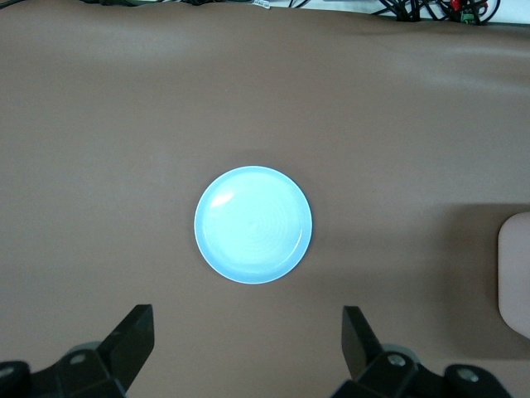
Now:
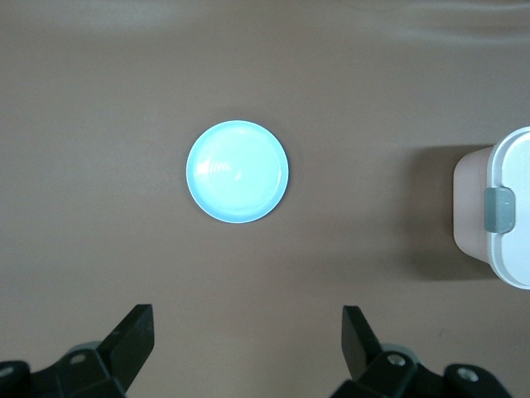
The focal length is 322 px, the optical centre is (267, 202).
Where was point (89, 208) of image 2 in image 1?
[80, 257]
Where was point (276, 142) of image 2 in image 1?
[298, 191]
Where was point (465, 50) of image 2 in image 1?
[512, 98]
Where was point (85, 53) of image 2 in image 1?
[90, 83]
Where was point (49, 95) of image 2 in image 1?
[45, 127]
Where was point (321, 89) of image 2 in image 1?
[351, 134]
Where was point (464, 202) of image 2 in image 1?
[515, 272]
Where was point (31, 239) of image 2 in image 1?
[8, 290]
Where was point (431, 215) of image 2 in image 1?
[472, 281]
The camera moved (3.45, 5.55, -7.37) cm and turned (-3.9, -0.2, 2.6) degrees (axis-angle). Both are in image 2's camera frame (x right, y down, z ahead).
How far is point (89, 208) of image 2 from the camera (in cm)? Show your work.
Match in image 1: (80, 257)
Lens distortion: small
Corrected for the turn = (80, 257) rotated by (3.9, 0.2, -2.6) degrees = (86, 243)
Parallax in y = 243 - 208 = 35 px
Pixels from centre = 243 - 202 = 41 px
Depth = (focal length · move down - pixels from centre · move ahead) / parallax = (322 · 5.55 - 41 · (-7.37)) / 35 = (1787.1 - (-302.17)) / 35 = 2089.27 / 35 = 59.7 cm
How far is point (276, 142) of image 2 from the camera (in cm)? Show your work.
Match in image 1: (298, 191)
Lens distortion: small
Corrected for the turn = (298, 191) rotated by (3.9, 0.2, -2.6) degrees = (298, 168)
Parallax in y = 168 - 142 = 26 px
Pixels from centre = 168 - 202 = -34 px
Depth = (focal length · move down - pixels from centre · move ahead) / parallax = (322 · 5.55 - (-34) · (-7.37)) / 26 = (1787.1 - 250.58) / 26 = 1536.52 / 26 = 59.1 cm
